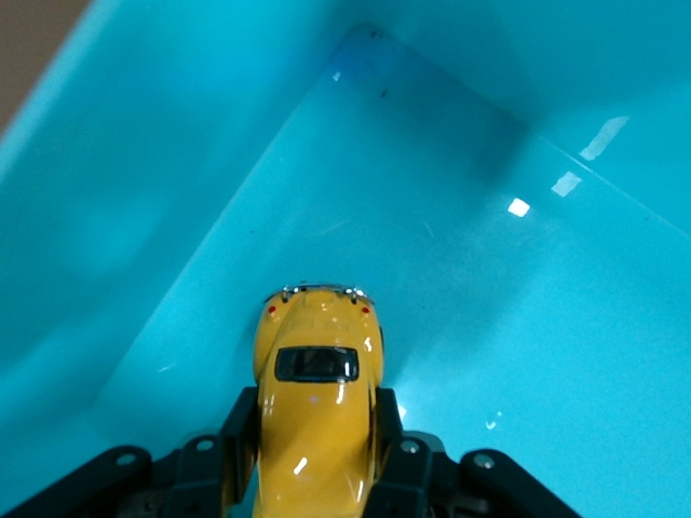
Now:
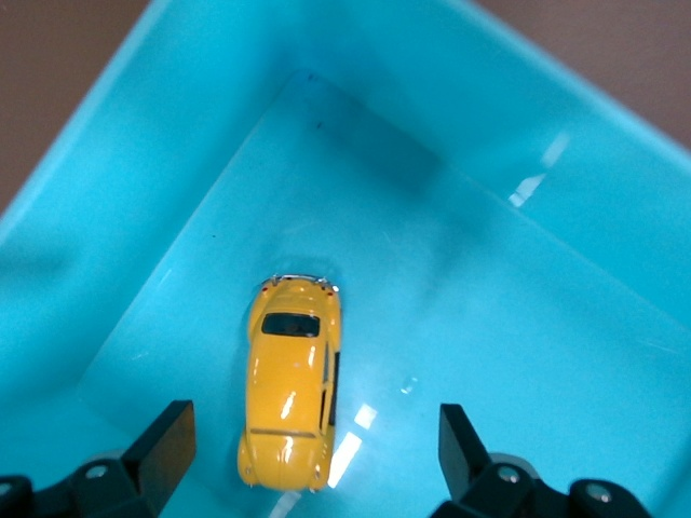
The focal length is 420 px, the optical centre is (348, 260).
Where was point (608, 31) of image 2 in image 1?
out of view
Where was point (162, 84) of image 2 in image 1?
[191, 20]
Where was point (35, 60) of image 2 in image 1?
[44, 20]
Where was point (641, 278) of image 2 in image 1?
out of view
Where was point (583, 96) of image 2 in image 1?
out of view
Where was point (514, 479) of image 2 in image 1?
on the gripper
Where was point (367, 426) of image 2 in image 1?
hidden
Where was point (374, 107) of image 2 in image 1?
[451, 71]
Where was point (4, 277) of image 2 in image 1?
out of view
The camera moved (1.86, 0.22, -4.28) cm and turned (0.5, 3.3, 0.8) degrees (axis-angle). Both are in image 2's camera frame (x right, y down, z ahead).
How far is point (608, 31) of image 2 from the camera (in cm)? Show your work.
In image 1: out of view, so can't triangulate
Depth by eye ≈ 22.4 cm
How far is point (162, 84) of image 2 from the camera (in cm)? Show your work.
In image 1: (191, 20)
Lens distortion: small
Corrected for the turn = (191, 20) rotated by (-0.5, -3.3, -0.8) degrees = (160, 22)
Disparity in y = 22 − 84 = -62 px
Pixels from centre = 22 − 260 = -238 px
Depth = (focal length × move down − pixels from centre × move ahead) ÷ disparity = (420 × 0.22 − (-238) × (-4.28)) ÷ (-62) = (92.4 − 1018.64) ÷ (-62) = -926.24 ÷ (-62) = 14.9 cm
